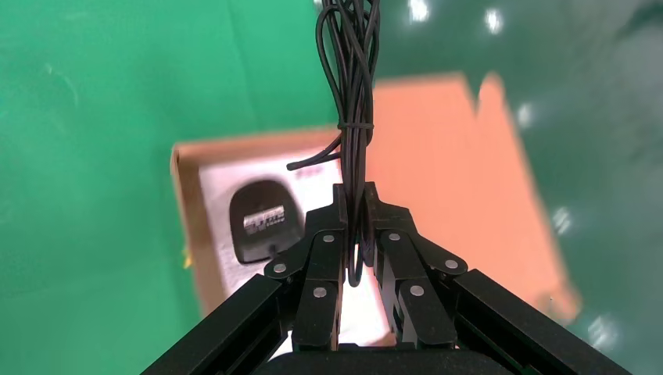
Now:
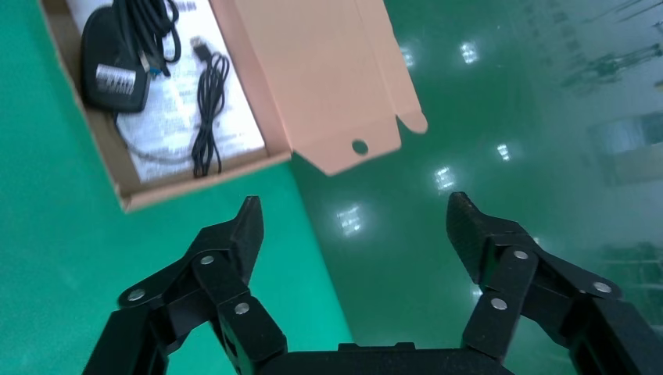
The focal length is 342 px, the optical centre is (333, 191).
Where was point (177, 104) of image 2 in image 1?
hidden
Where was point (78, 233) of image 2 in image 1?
out of view
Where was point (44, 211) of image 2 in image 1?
out of view
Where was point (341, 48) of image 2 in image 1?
[462, 205]
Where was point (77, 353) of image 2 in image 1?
out of view
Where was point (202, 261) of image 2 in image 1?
on the gripper
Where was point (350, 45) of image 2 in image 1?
[471, 199]
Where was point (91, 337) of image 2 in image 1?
out of view
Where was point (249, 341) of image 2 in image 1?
on the gripper
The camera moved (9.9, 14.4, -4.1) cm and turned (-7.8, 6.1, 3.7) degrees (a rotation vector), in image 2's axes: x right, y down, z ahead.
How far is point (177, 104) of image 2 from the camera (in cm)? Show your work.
Same point in image 1: hidden, so can't triangulate
Depth ≈ 37.0 cm
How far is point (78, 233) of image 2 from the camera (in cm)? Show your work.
Same point in image 1: out of view, so can't triangulate
Depth ≈ 30.2 cm
